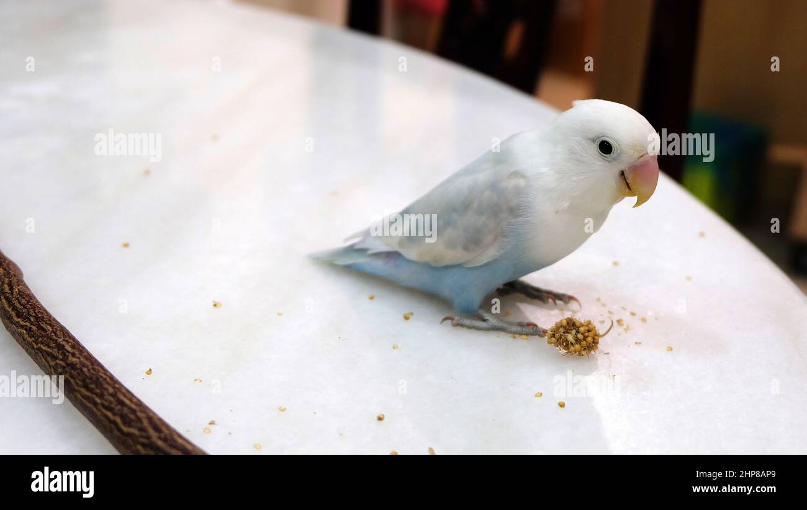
Say the depth of the white lovebird.
In this image, the depth of the white lovebird is roughly 418 millimetres.

